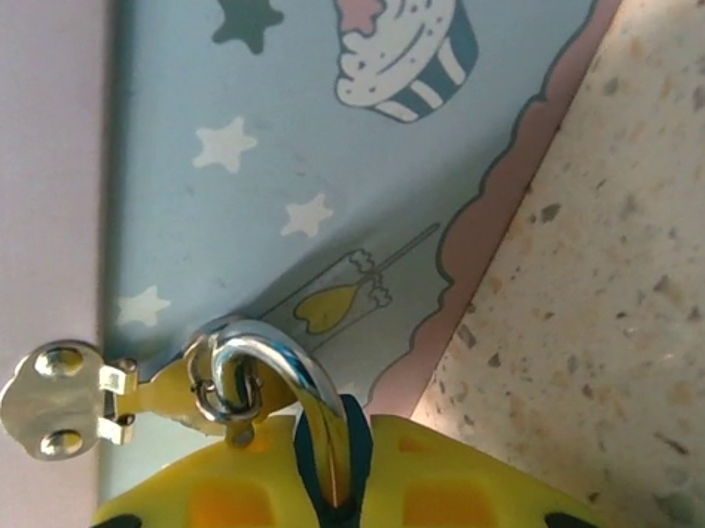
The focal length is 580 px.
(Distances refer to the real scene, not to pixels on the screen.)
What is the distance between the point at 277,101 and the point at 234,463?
1.82 inches

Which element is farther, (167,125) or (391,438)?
(391,438)

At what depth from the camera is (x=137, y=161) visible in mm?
62

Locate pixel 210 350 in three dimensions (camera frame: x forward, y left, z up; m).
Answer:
(0.078, 0.019, -0.011)

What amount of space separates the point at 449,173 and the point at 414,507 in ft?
0.141

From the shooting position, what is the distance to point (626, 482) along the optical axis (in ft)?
0.247

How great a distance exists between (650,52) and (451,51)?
0.078ft

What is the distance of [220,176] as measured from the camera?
66 millimetres

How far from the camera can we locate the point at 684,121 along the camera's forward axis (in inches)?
2.57

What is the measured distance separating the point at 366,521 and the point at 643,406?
3.6 cm

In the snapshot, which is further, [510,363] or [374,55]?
[510,363]

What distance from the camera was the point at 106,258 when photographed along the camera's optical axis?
0.068 metres

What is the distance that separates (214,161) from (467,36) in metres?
0.032

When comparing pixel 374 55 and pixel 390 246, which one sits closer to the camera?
pixel 374 55

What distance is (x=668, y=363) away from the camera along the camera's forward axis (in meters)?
0.069

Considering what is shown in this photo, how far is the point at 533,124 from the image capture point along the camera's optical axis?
0.259ft

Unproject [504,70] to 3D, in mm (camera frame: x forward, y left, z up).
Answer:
(71, -19, 24)

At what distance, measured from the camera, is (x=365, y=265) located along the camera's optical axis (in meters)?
0.084

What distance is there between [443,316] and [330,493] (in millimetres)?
38

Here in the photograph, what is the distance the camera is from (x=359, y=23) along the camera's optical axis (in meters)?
0.060

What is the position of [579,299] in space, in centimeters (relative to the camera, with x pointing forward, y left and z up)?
(8.0, -3.1, -0.5)
